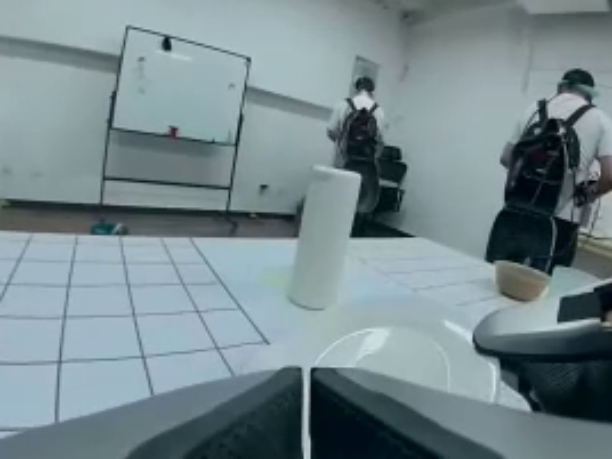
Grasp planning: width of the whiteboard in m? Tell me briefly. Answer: Probably around 1.16 metres.
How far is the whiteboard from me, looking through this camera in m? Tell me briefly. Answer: Close to 3.08 metres.
